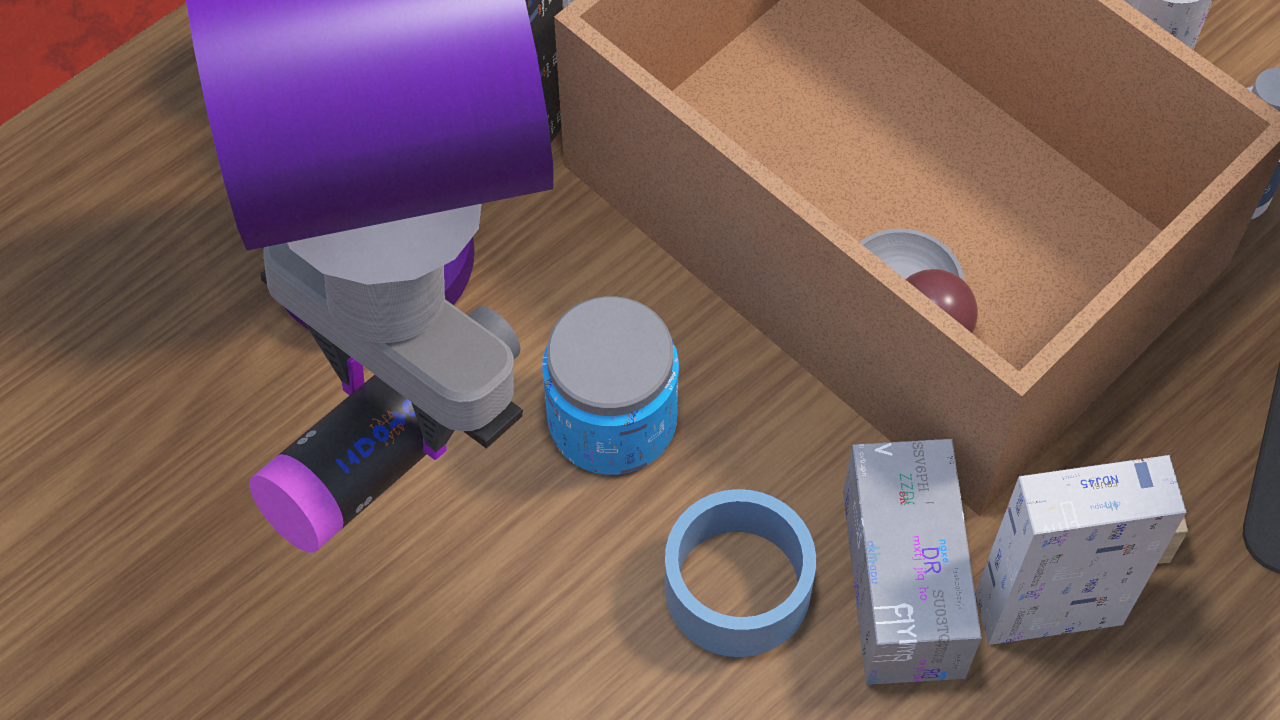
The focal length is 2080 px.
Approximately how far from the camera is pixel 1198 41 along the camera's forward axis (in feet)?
4.929

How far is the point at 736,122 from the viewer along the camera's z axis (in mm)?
1468

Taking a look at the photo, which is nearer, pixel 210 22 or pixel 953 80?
pixel 210 22

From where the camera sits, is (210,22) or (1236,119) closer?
(210,22)

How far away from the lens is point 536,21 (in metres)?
1.330

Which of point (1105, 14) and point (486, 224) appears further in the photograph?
point (486, 224)

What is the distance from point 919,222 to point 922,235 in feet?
0.088

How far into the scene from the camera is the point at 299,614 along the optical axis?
1300mm

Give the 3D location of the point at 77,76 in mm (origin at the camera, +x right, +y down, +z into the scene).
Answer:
(-403, -203, 1492)

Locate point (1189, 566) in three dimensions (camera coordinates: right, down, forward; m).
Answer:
(0.347, 0.130, 1.312)

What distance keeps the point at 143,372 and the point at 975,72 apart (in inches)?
24.00

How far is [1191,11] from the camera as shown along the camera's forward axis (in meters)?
1.417

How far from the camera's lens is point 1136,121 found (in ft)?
4.473

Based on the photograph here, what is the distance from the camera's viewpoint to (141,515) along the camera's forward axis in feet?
4.370

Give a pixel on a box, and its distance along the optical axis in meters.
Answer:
(1078,548), 1.163 meters

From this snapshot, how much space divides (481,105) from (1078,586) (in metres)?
0.620

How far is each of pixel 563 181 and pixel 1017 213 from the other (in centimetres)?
31.4

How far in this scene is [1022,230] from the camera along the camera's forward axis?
4.675ft
